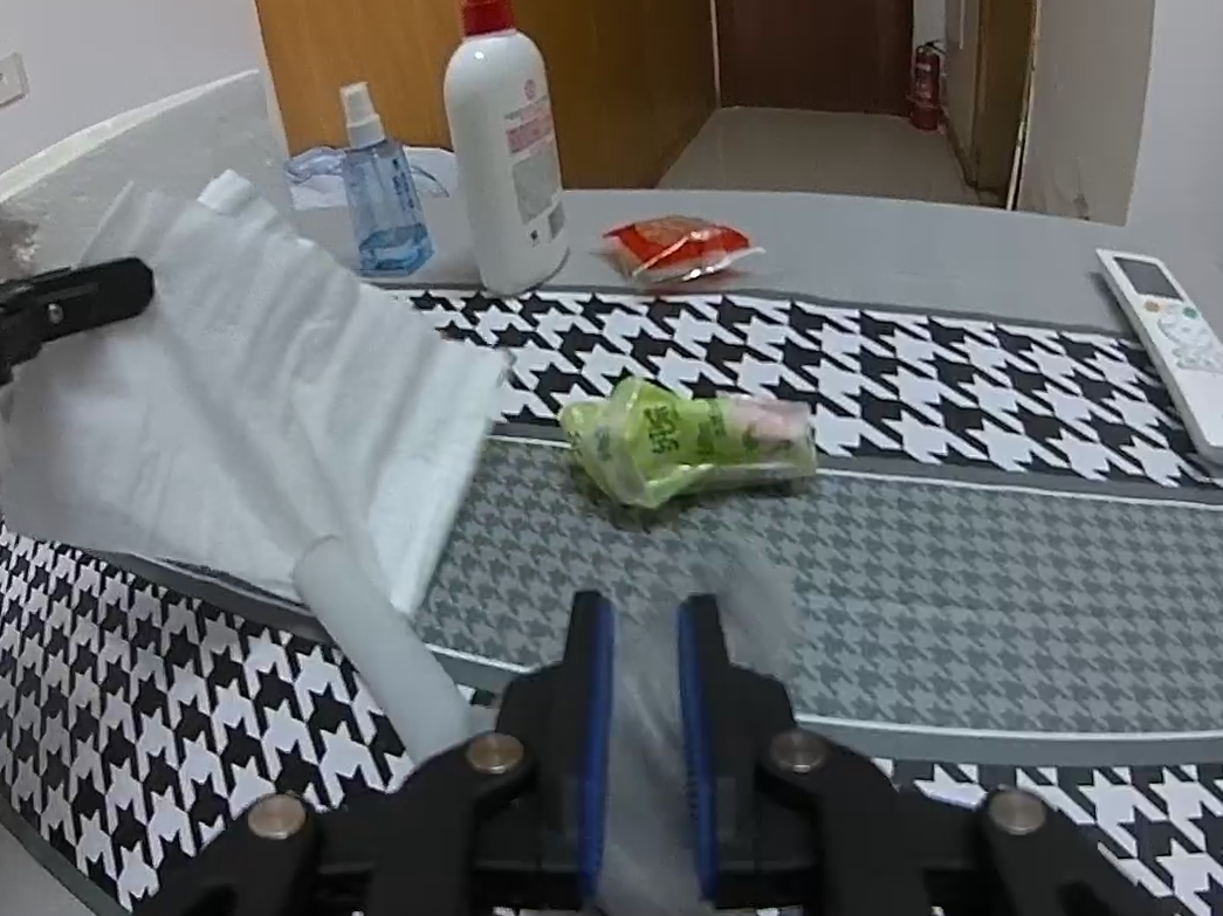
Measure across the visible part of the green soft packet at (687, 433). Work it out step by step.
True span ≈ 8.2 cm
Edge pixels: (575, 458), (804, 409)
Apparent span = √((804 - 575)² + (458 - 409)²) = 234 px
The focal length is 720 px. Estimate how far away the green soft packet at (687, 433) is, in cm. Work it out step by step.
Depth = focal length × true span / apparent span = 720 × 8.2 / 234 = 25.2 cm
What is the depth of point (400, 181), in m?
0.420
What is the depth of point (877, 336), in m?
0.335
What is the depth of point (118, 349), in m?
0.174
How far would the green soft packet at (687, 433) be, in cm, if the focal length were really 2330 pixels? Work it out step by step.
Depth = focal length × true span / apparent span = 2330 × 8.2 / 234 = 81.6 cm
